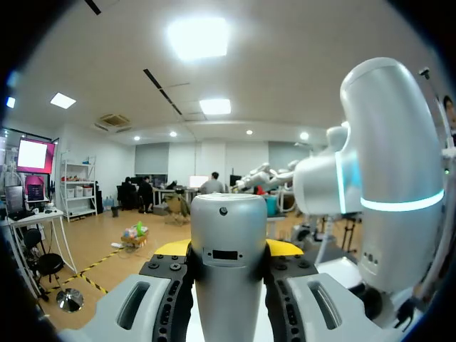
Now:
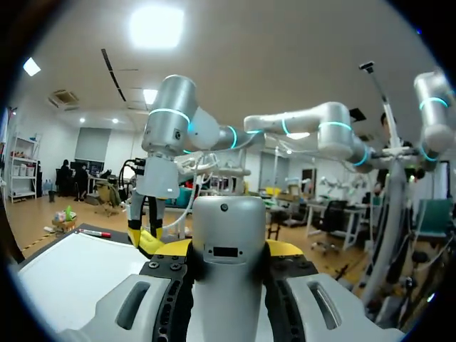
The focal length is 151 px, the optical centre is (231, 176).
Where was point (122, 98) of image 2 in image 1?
[178, 112]
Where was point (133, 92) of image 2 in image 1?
[188, 105]
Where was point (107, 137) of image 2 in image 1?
[166, 150]
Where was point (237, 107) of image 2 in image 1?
[297, 105]
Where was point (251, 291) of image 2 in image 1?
on the gripper
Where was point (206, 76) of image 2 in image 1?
[263, 79]
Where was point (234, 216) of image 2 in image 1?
moved
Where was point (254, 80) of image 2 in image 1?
[310, 77]
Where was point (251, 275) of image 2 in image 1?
on the gripper
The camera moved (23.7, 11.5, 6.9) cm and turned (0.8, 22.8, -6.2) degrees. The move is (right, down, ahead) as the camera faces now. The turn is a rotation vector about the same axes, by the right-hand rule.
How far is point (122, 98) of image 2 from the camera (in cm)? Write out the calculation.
In image 1: (178, 112)
Lens distortion: too large to triangulate
Depth ≈ 239.5 cm
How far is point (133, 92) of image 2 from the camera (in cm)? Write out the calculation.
In image 1: (188, 105)
Lens distortion: too large to triangulate
Depth ≈ 224.2 cm
